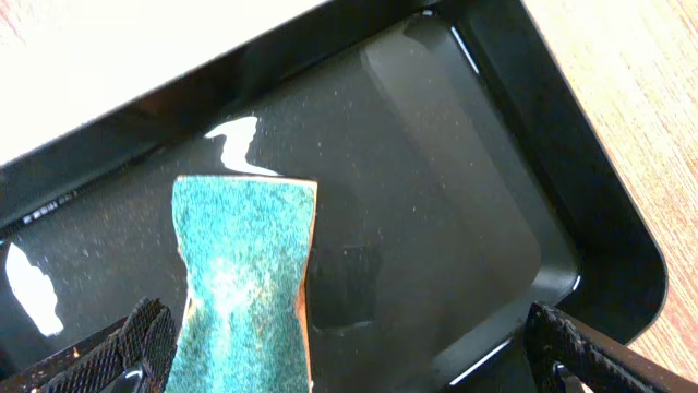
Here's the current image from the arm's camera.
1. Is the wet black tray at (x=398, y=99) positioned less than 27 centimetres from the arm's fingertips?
yes
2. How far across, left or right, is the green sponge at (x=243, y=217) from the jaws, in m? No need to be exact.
left by 0.04 metres
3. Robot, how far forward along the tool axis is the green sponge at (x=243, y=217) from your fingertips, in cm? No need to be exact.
5 centimetres
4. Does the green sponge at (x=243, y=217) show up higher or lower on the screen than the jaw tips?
higher
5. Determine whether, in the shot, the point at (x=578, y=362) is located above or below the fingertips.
below
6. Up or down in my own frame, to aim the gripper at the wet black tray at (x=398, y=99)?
up
